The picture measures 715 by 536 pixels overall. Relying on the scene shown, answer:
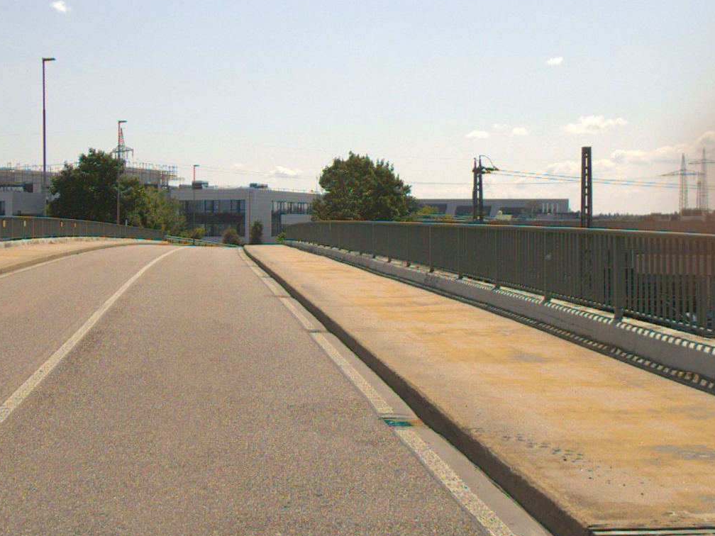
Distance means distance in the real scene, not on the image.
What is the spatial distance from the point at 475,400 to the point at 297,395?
1.72m

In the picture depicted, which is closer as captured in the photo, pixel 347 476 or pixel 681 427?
pixel 347 476

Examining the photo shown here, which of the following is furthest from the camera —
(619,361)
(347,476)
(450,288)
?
(450,288)

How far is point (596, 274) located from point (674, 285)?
6.95 feet

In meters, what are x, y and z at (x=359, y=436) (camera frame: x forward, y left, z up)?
(7.98, -0.01, -1.10)

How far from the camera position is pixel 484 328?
1373 cm

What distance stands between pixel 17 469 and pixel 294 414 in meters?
2.46

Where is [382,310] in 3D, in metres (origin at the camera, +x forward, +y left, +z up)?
(16.04, -0.34, -0.56)

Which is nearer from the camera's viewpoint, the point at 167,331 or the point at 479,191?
the point at 167,331

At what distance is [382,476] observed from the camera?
684cm

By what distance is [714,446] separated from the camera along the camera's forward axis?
7.09 meters

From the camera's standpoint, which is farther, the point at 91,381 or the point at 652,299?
the point at 652,299

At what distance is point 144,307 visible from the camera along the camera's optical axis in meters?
17.5

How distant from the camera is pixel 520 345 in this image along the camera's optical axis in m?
12.1

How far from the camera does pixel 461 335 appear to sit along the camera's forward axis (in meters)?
13.0

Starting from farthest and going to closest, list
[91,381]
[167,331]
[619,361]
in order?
[167,331], [619,361], [91,381]

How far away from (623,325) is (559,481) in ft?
20.3

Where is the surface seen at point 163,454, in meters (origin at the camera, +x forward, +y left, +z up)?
(7.20, 1.22, -1.12)

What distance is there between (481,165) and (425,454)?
6588cm

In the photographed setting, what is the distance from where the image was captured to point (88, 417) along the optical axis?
27.5 feet

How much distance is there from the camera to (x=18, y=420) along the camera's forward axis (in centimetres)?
805

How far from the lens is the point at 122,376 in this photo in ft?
33.9

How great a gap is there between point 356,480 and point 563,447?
1.24 metres
